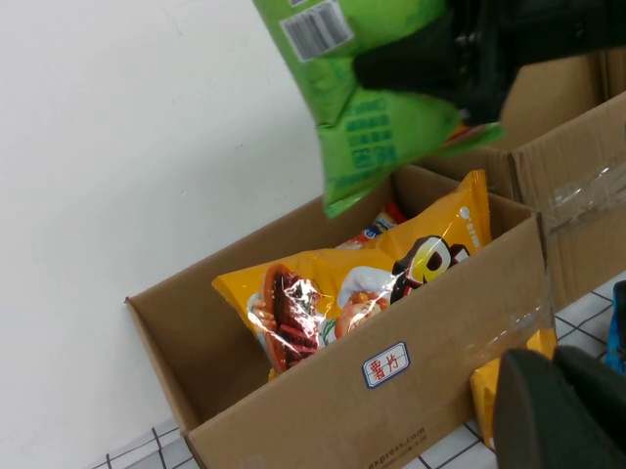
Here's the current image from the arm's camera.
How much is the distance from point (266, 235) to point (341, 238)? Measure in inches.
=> 3.5 in
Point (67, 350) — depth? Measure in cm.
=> 55.6 cm
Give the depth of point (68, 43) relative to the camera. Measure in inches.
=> 18.8 in
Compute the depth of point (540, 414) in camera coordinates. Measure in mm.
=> 85 mm
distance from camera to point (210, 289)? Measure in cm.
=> 58.6 cm
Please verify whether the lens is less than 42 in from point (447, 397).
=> yes
